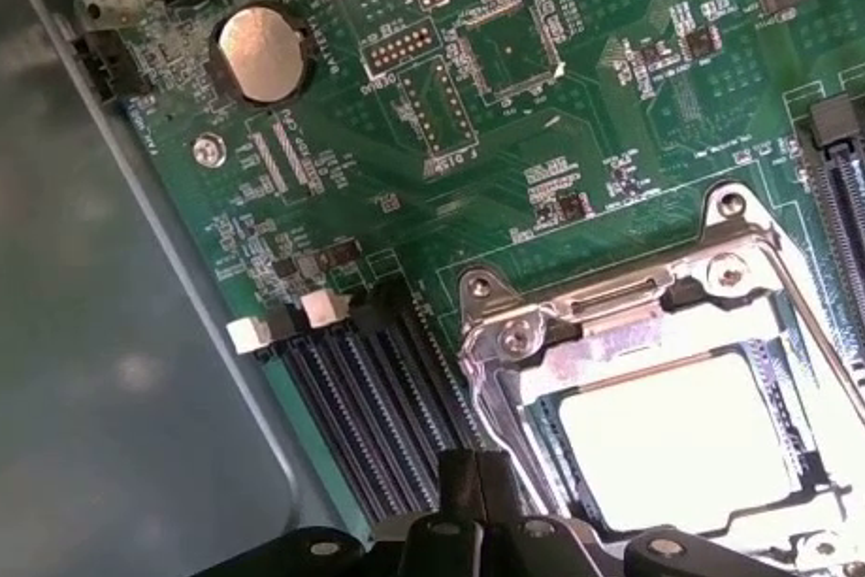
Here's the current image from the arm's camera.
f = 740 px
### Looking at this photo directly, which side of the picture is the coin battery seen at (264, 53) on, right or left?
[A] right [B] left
B

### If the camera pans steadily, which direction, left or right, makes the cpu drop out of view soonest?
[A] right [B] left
B

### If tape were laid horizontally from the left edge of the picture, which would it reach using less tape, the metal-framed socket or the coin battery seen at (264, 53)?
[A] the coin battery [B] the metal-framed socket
A

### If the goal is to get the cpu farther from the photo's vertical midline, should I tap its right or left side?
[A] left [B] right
A

